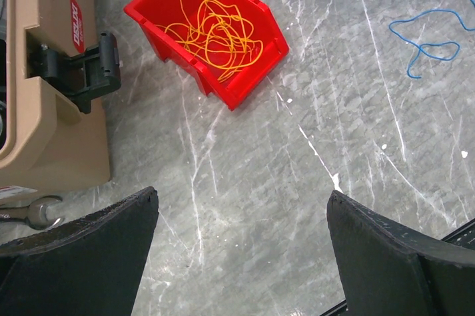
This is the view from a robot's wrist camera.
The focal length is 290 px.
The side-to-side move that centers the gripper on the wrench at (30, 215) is 0.284 m to the left.
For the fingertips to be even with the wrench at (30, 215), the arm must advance 0.094 m.
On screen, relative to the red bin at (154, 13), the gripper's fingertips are lower.
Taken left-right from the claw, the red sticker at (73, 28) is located 0.221 m to the left.
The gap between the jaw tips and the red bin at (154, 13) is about 0.347 m.
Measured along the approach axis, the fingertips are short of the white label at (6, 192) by 0.089 m.
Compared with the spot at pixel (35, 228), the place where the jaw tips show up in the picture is higher.
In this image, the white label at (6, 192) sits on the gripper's left.
